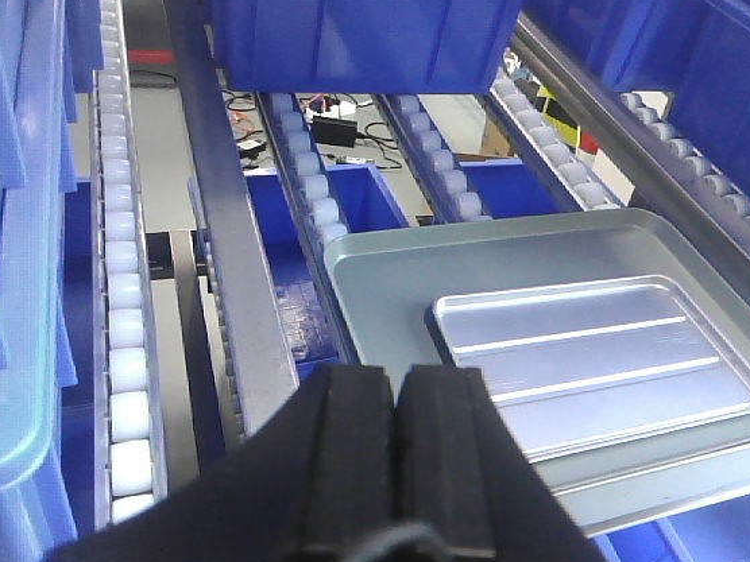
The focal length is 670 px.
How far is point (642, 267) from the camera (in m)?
0.588
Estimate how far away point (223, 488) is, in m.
0.076
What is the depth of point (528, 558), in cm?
6.9
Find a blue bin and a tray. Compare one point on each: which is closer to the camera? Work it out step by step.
Blue bin: at (375, 34), depth ≈ 66.7 cm
Tray: at (606, 361), depth ≈ 48.5 cm
Compare the depths: 48.5 < 66.7
Closer to the camera: tray
